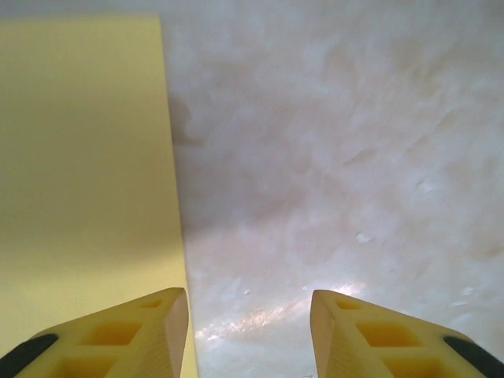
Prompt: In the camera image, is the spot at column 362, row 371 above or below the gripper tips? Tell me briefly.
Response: In the camera image, the spot at column 362, row 371 is below the gripper tips.

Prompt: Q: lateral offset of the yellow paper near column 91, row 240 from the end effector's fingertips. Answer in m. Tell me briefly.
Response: 0.077 metres left or so.

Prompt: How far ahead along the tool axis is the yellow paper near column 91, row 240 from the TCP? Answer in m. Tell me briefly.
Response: Roughly 0.054 metres.

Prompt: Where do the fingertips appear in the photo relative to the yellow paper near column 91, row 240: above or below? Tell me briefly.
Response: The fingertips appear below the yellow paper near column 91, row 240 in the photo.

